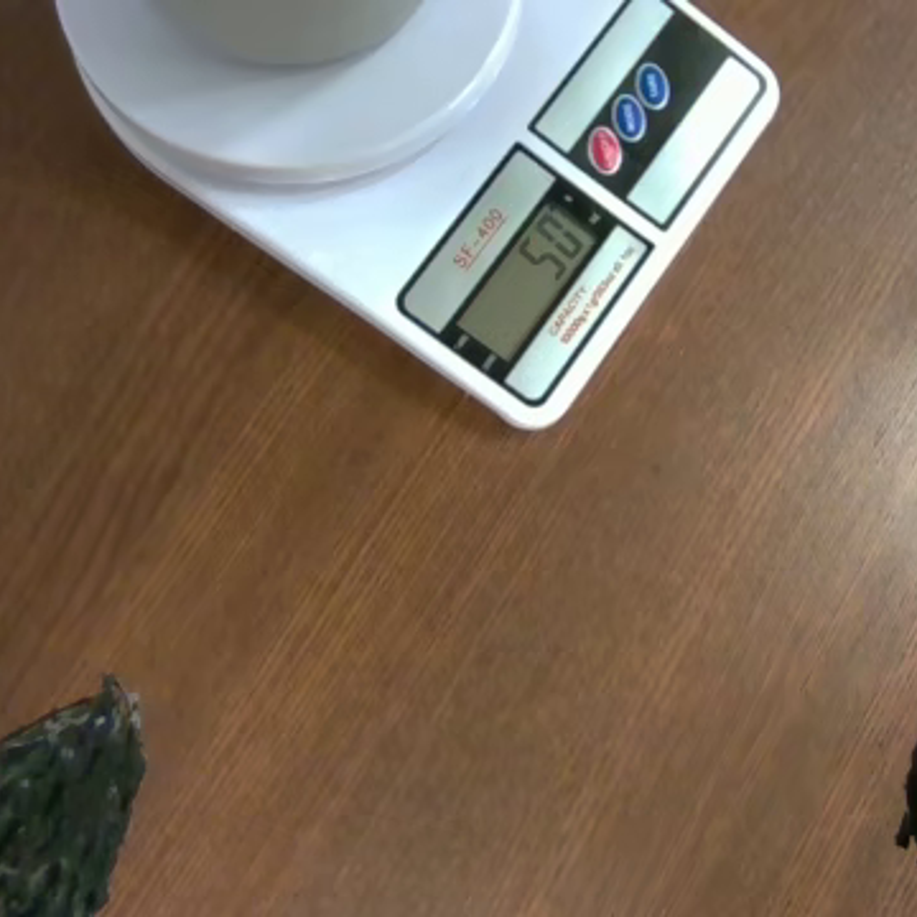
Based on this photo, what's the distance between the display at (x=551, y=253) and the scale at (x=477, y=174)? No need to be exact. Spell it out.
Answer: Three centimetres.
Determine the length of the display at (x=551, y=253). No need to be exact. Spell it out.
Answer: Five centimetres.
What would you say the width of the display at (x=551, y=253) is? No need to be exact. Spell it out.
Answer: Two centimetres.
